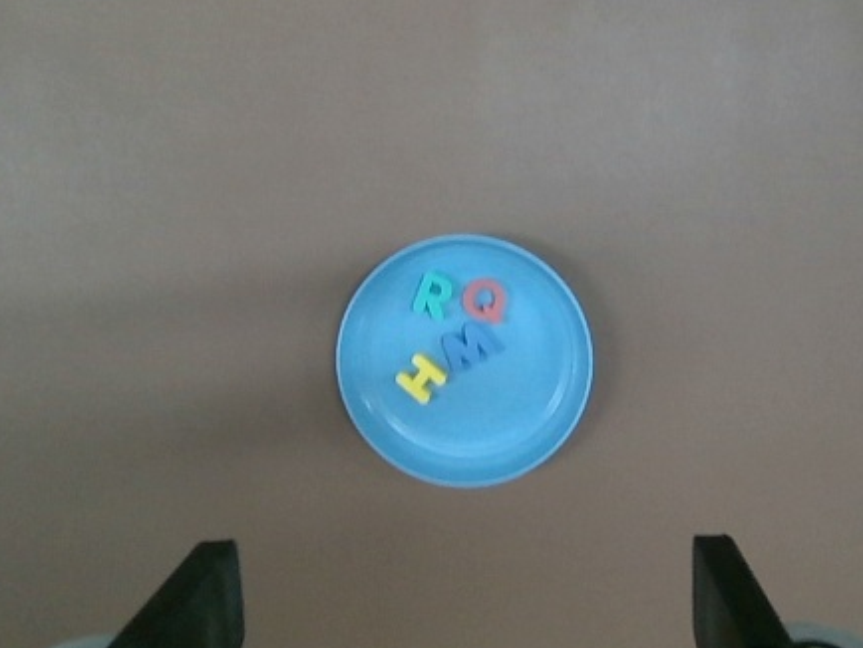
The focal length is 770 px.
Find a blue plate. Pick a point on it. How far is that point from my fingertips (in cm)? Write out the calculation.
Where the fingertips would meet: pixel (468, 547), depth ≈ 16.4 cm
Blue plate: pixel (464, 338), depth ≈ 60.5 cm
Ahead = object depth - fingertip depth = 60.5 - 16.4 = 44.1 cm
Right of the fingertips ≈ -3.2 cm
Down from the fingertips ≈ -0.4 cm
Straight-line distance = √(ahead² + right² + down²) = √(44.1² + (-3.2)² + (-0.4)²) = 44.2 cm
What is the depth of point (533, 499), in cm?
62.8
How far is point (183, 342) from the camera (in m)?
0.618
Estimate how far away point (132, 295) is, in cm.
61.4
